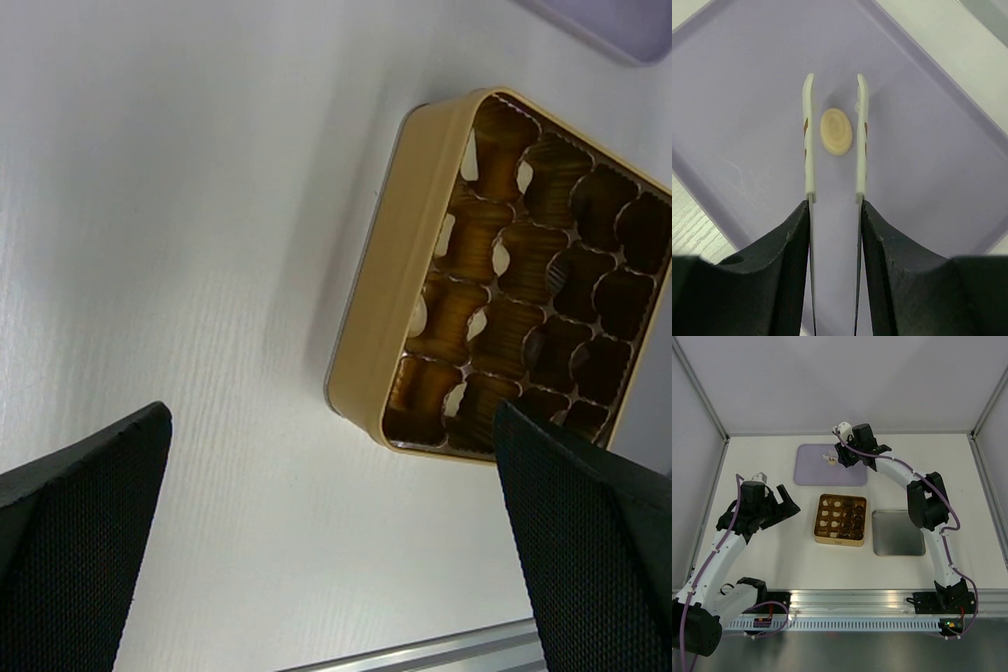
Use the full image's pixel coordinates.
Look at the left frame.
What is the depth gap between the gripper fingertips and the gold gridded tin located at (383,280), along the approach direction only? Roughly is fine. 12 cm
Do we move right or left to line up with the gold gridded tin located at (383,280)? right
